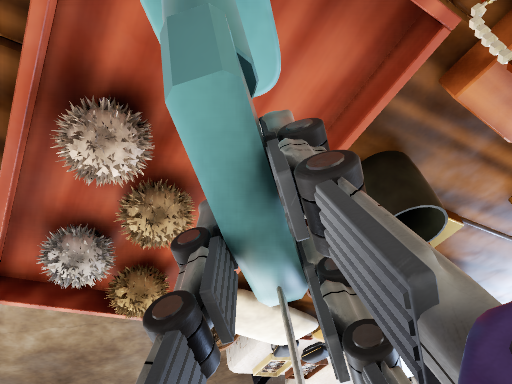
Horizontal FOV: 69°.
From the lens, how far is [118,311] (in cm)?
50.7

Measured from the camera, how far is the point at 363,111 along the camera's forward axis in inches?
13.23

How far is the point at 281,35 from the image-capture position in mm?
302

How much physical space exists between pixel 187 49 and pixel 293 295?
0.337 feet

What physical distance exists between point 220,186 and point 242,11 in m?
0.14

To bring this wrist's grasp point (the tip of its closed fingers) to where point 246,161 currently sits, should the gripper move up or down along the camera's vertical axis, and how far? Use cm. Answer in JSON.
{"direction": "up", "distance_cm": 2.3}

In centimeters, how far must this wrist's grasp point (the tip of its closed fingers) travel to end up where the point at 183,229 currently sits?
26.1

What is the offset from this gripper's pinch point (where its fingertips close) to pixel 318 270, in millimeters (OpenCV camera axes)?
(21, 15, -9)

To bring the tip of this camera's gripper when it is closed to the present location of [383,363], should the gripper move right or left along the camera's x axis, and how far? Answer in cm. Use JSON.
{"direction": "right", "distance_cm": 3.1}

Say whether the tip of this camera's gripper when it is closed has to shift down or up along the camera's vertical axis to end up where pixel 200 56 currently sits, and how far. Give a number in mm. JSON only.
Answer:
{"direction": "up", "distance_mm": 51}

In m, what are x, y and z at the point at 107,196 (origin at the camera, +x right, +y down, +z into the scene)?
(-0.157, 0.005, 0.395)

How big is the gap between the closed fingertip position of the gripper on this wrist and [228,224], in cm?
2.9

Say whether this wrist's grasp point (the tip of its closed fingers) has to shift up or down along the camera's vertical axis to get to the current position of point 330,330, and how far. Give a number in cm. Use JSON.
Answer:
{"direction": "down", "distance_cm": 2.8}

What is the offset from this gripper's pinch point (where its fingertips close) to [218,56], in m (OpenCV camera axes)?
(-0.012, -0.050, -0.045)

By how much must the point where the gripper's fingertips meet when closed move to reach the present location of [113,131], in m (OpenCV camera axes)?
(-0.113, -0.061, 0.146)

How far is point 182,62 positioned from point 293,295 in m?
0.10

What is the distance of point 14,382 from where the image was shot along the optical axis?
3.19 meters

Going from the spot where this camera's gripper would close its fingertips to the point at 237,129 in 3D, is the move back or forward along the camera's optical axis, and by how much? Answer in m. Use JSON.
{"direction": "back", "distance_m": 0.041}

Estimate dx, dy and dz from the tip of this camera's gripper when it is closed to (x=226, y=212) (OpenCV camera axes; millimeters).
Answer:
(-11, -7, -29)

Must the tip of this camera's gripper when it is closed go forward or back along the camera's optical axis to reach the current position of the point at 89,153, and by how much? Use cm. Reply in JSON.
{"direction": "forward", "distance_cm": 14.8}
